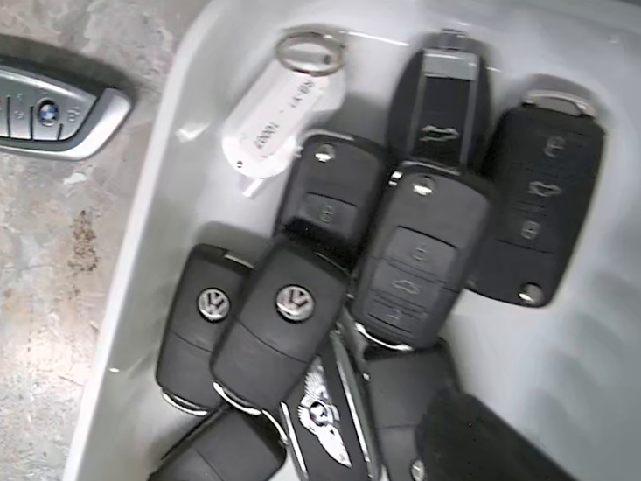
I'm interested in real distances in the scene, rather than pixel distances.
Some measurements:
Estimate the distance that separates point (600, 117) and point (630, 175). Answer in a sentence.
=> It's about 0.9 inches.
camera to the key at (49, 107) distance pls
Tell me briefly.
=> Approximately 9.1 inches.
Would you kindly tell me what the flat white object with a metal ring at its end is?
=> It is a white plastic key tag with printed text on it.
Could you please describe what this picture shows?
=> The picture shows a pale tray holding a pile of black car key fobs and a white tag, with another car key fob lying on the mottled grey surface beside it.
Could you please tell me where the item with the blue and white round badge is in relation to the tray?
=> It is lying outside the tray, to its left.
